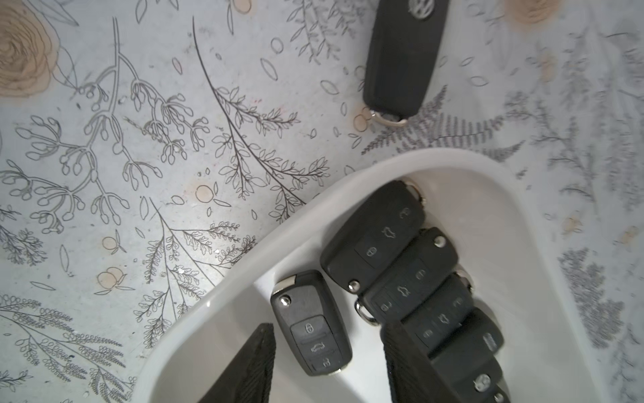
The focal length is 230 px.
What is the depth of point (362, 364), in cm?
16.5
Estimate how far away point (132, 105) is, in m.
0.11
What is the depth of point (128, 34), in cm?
10.4
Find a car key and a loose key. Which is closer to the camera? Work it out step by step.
Car key: at (311, 323), depth ≈ 13.0 cm
Loose key: at (404, 55), depth ≈ 11.0 cm
Depths: 11.0 < 13.0
Closer to the camera: loose key
